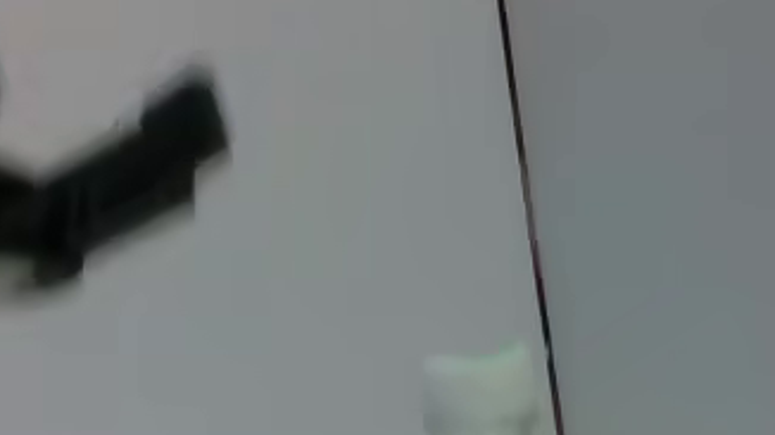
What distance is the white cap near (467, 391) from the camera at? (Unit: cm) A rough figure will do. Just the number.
38
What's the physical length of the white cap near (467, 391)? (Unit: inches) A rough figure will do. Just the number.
1
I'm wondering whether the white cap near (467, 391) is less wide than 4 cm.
Yes
